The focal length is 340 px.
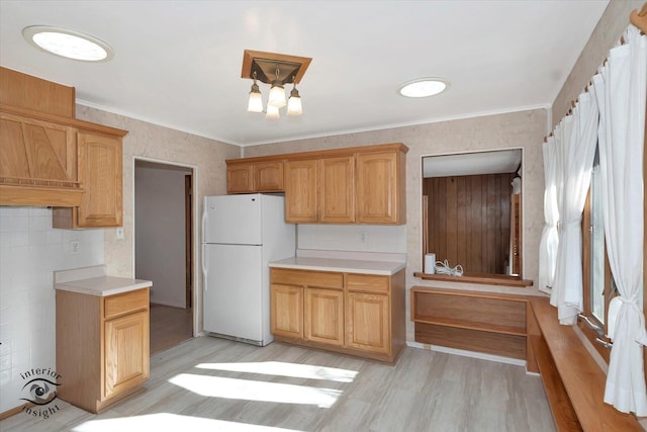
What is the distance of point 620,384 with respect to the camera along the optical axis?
1.24 meters

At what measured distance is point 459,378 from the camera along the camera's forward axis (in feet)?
9.93

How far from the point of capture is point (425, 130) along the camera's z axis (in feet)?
12.1

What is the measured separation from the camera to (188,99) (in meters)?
2.97

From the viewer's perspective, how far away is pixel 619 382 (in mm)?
1247

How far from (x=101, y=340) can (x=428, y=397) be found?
8.39 ft

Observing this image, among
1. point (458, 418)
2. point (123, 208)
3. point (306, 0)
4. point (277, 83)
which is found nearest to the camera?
point (306, 0)

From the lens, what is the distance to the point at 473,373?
3.12m

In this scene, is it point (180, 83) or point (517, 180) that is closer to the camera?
point (180, 83)

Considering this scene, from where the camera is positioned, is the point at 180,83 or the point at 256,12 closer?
the point at 256,12

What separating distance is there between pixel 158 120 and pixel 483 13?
3.19m

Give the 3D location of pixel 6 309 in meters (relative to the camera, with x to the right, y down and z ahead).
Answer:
(-2.39, 0.70, 2.53)

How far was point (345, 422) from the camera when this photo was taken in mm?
2404

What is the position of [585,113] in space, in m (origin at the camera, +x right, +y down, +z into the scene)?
(1.39, -0.54, 1.78)

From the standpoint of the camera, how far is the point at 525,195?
327 centimetres

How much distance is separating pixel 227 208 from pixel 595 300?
3.44m

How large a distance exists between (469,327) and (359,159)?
2042 mm

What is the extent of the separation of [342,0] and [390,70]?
2.89 feet

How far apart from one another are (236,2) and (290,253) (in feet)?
10.1

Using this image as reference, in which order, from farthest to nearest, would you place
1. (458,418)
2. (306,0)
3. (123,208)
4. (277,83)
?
(123,208)
(458,418)
(277,83)
(306,0)

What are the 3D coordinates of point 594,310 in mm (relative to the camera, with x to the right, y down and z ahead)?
(1664, 576, 2062)

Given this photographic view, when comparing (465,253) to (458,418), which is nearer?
(458,418)

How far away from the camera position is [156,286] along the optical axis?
5.57 metres
